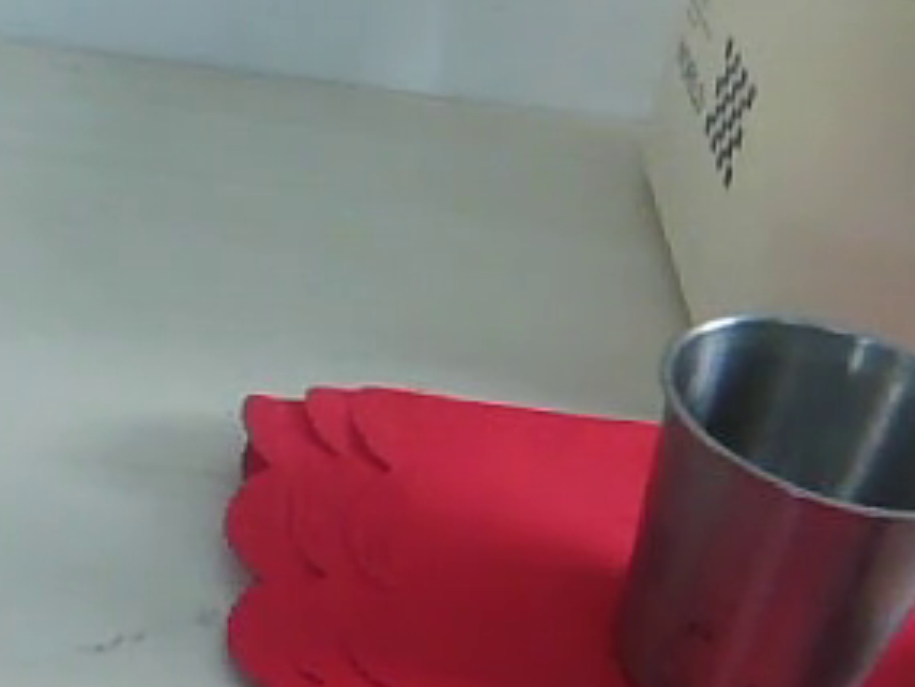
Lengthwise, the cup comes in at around 3.8 inches.
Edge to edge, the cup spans 2.5 inches.
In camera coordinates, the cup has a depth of 14.5 inches.
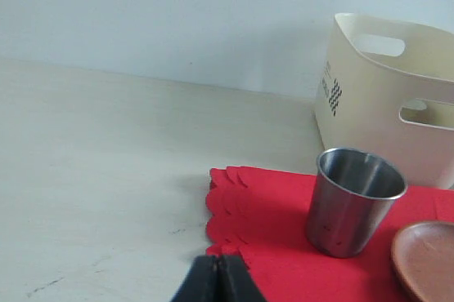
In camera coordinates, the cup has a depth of 14.2 inches.
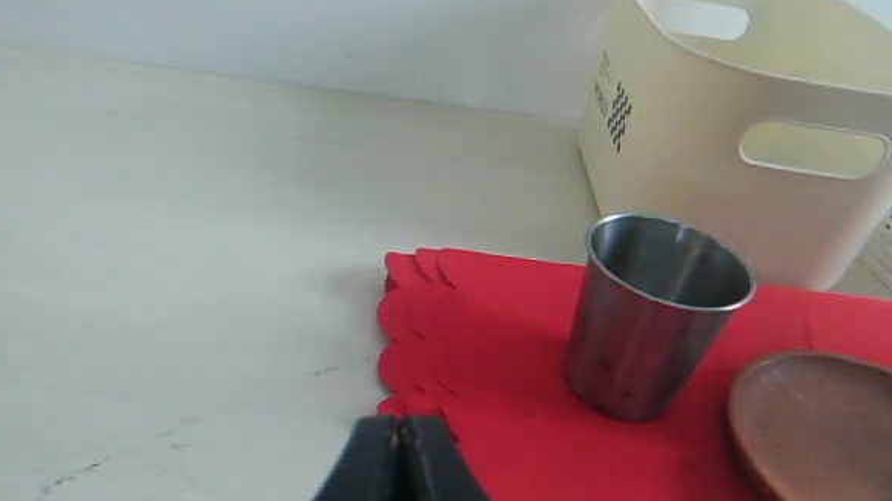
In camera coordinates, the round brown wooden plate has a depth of 14.2 inches.
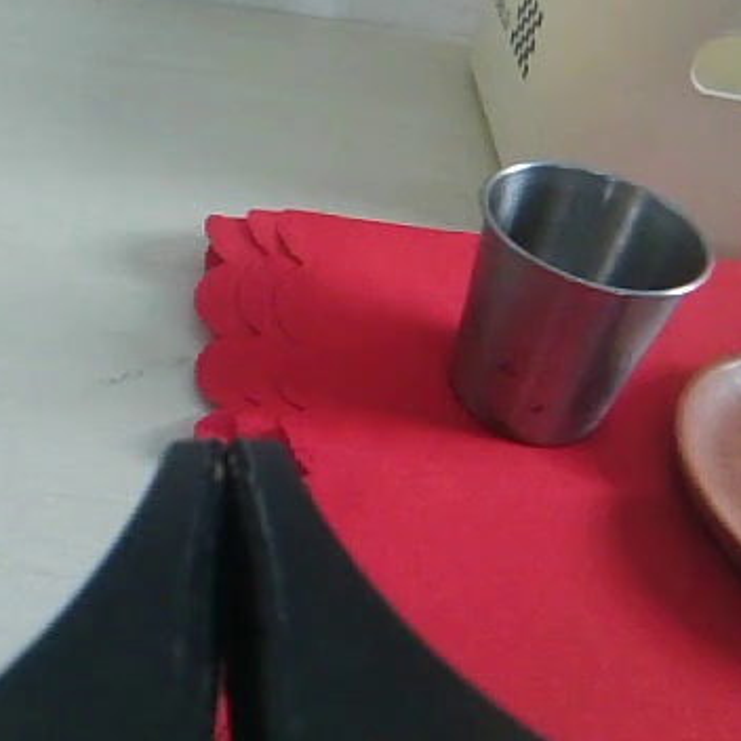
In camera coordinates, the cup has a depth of 14.2 inches.
